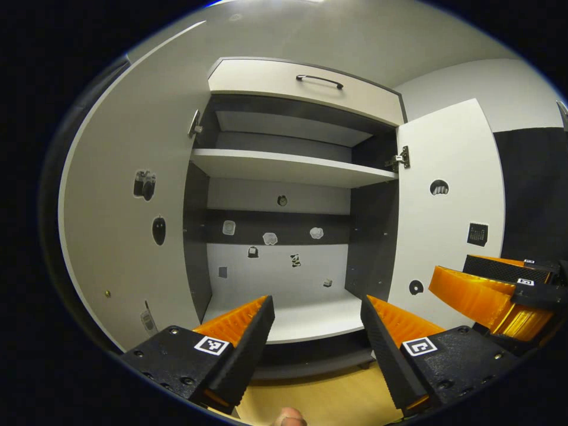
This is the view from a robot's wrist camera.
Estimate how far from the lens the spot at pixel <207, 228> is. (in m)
0.569 metres
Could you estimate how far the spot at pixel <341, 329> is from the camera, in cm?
37.7 centimetres
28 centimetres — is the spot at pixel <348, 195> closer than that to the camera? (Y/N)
N
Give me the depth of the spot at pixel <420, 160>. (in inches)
13.0 inches
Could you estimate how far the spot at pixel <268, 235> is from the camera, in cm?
61.1 centimetres
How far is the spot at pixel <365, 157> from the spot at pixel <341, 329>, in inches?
23.7 inches
